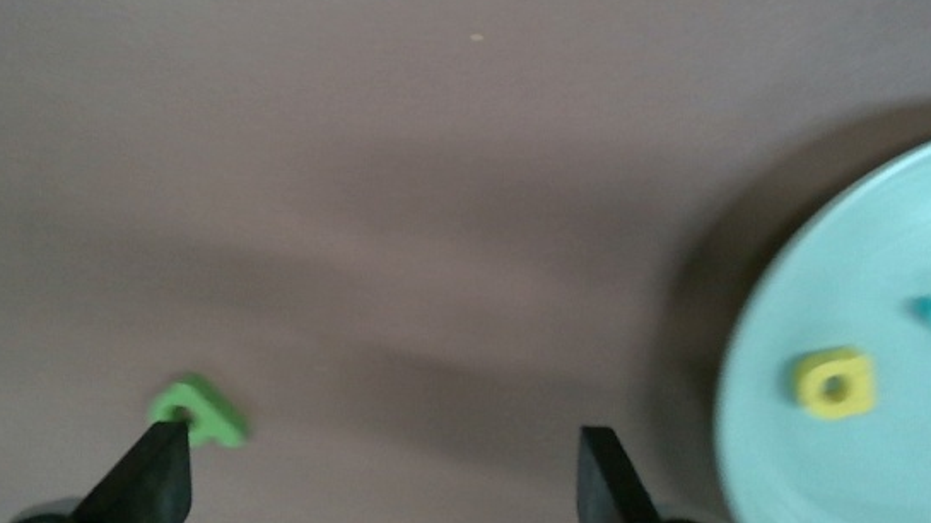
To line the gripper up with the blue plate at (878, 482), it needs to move 186 millimeters to the right.
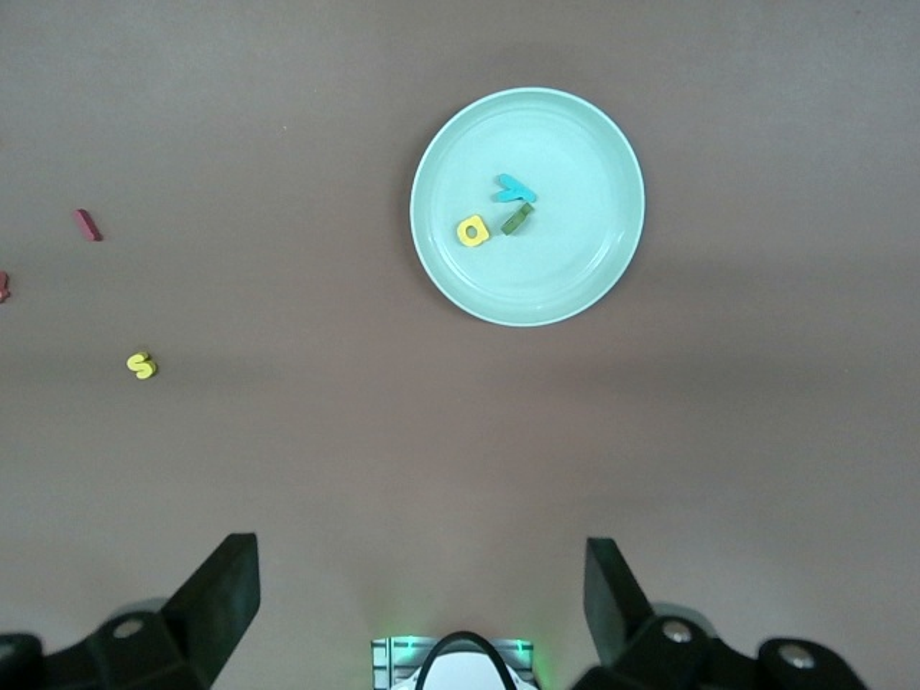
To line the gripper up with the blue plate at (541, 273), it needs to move 85 millimeters to the right.
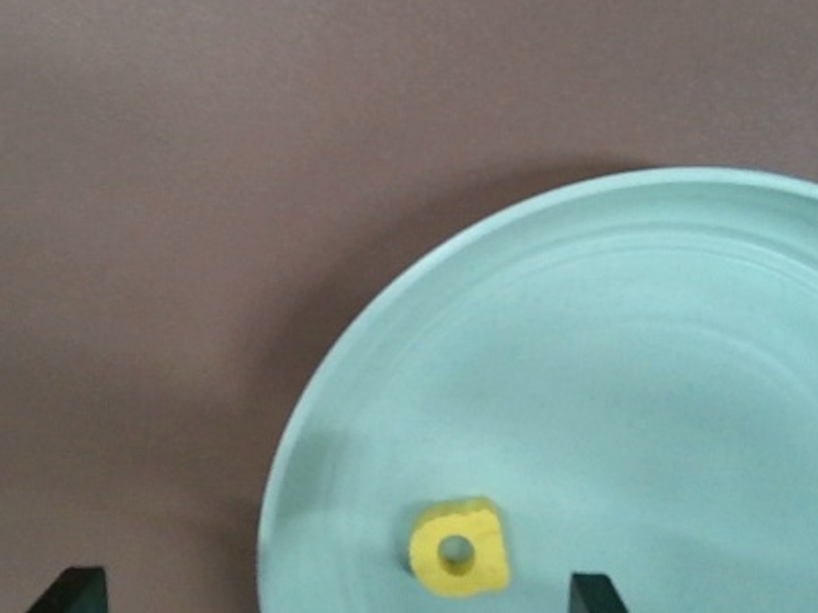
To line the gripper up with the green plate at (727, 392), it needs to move 97 millimeters to the right.
